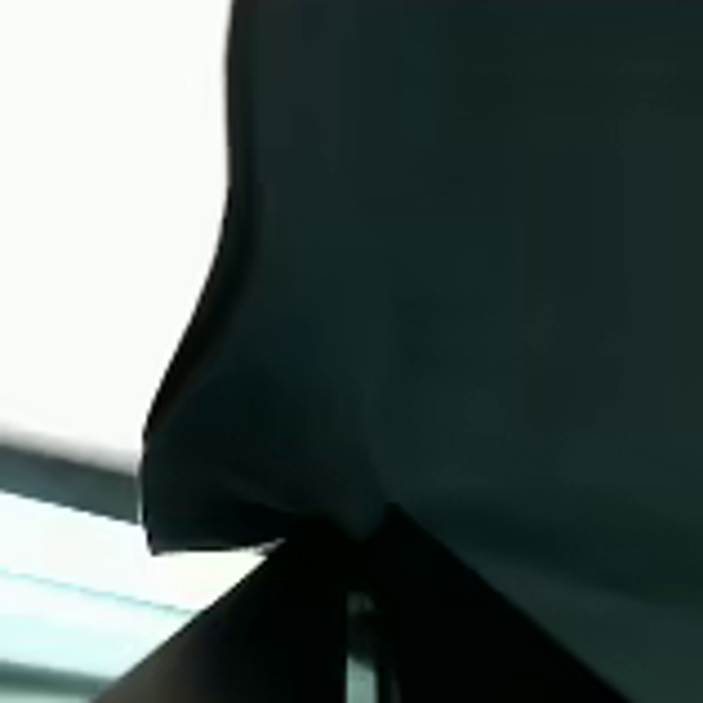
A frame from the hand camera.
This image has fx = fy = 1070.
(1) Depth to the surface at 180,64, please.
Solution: It's about 164 mm away.
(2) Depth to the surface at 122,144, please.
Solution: It's about 166 mm away.
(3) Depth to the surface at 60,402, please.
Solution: It's about 182 mm away.
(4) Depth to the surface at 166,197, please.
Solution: It's about 171 mm away.
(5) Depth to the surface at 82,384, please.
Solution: It's about 181 mm away.
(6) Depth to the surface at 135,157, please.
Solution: It's about 167 mm away.
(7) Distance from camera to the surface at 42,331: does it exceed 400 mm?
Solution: no
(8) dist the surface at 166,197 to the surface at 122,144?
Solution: 11 mm or so.
